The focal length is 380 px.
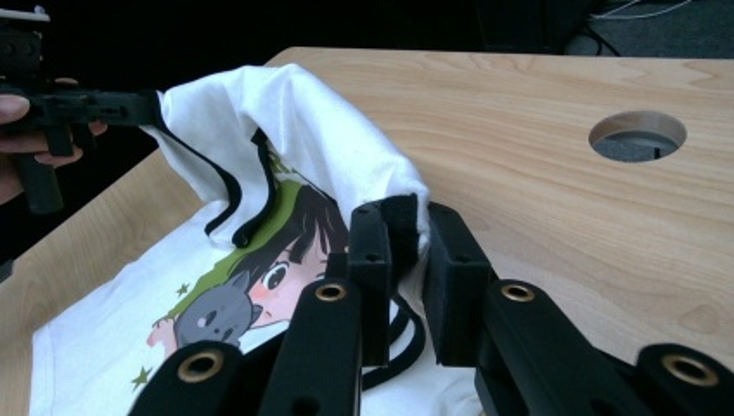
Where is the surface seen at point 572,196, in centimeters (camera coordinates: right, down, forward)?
(12.4, -0.6, 22.5)

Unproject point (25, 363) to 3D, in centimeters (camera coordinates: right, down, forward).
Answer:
(-30.1, 13.7, 33.0)

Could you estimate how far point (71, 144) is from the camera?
1.028 feet

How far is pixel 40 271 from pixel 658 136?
24.36 inches

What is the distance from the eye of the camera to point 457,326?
0.252ft

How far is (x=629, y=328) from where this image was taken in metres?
0.17

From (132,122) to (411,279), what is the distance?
300 millimetres

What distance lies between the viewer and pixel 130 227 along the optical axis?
0.42 m

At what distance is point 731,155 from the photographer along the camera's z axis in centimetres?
20.3

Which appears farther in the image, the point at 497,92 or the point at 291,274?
the point at 497,92

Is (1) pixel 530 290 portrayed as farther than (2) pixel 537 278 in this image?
No

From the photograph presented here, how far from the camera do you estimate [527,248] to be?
21.4 centimetres

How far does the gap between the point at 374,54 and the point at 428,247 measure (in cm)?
43.9

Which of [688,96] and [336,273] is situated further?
[688,96]

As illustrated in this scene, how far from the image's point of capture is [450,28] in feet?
4.69

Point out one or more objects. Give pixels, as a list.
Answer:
- T-shirt [295, 130]

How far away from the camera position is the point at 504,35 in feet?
4.72
